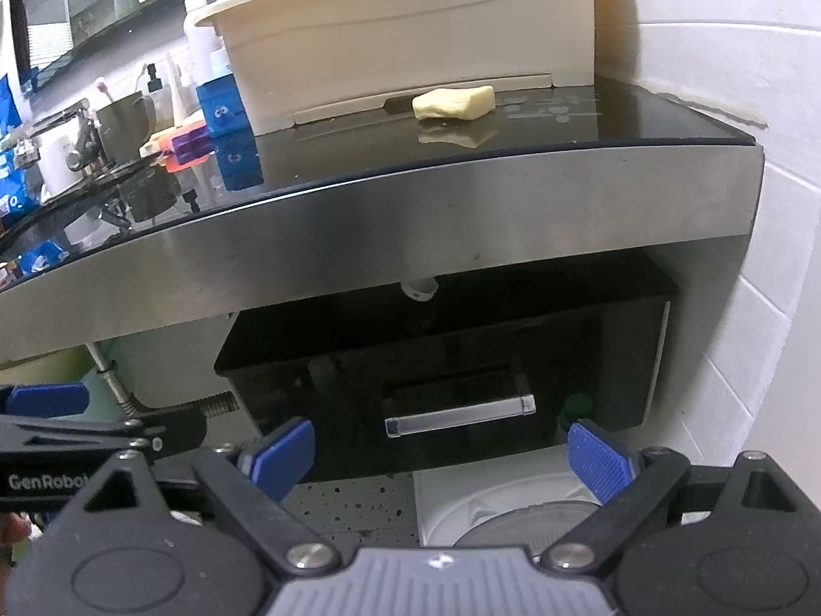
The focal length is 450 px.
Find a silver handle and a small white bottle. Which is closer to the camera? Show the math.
Silver handle: pixel (516, 405), depth ~ 41.8 cm
Small white bottle: pixel (204, 41), depth ~ 53.0 cm
Compare the depths: 41.8 < 53.0
Answer: silver handle
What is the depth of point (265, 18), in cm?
33.5
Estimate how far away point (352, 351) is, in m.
0.401
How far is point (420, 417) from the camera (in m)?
0.421
